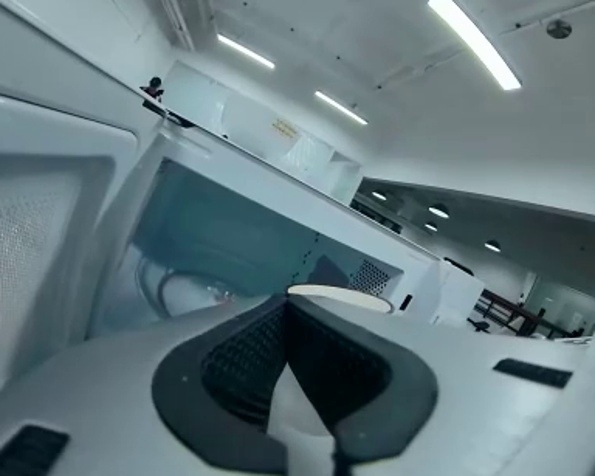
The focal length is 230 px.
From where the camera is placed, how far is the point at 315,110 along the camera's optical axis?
4695 mm

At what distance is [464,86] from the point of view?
2.70 m

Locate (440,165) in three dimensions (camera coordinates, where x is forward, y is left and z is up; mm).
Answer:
(3398, -2380, 1101)

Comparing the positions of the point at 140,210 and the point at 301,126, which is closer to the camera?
the point at 140,210

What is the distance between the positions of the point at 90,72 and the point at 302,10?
4.51 metres

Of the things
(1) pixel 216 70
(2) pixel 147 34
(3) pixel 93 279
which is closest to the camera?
(3) pixel 93 279

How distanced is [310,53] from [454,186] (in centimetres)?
373.4

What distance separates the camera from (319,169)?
5.11m

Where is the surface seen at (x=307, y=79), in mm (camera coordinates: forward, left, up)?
(4460, -258, 3514)

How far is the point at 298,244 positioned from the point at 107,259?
1.160ft

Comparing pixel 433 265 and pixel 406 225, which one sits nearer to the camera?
pixel 433 265

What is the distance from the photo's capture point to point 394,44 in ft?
8.80

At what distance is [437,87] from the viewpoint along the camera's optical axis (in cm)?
307.6

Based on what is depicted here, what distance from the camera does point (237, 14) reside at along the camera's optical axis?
3.24 metres

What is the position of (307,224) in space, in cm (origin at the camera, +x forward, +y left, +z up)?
(20.9, -0.9, 1.2)

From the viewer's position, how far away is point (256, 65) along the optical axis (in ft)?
14.01

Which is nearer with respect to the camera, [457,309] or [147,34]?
[457,309]

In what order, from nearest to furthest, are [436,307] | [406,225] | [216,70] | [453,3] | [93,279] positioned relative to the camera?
1. [93,279]
2. [436,307]
3. [453,3]
4. [216,70]
5. [406,225]

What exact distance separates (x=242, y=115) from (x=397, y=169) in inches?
185.46

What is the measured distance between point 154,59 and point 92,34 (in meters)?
1.84

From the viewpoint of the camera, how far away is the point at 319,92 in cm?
420.9

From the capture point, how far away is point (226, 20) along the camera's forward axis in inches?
136.25

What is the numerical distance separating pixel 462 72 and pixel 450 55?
1.507ft
